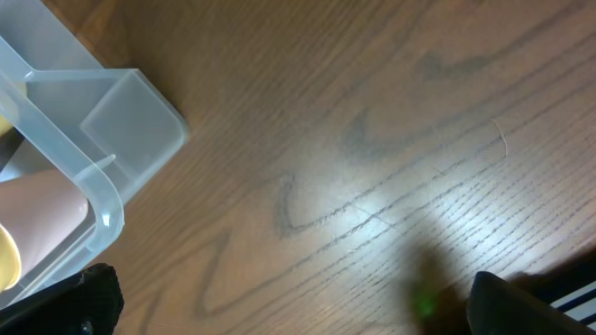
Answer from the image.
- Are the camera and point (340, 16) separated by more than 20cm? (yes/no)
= Yes
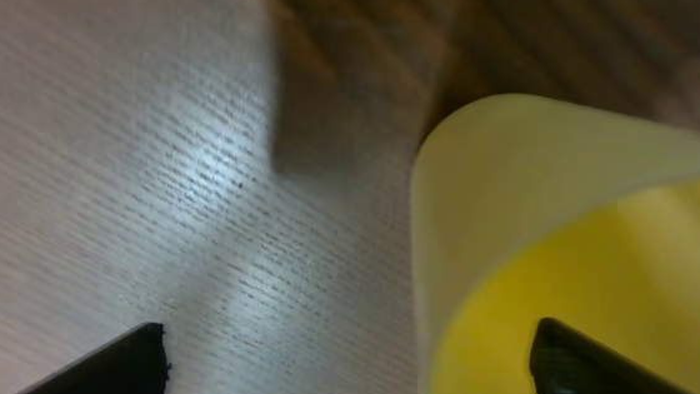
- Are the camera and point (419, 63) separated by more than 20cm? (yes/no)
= No
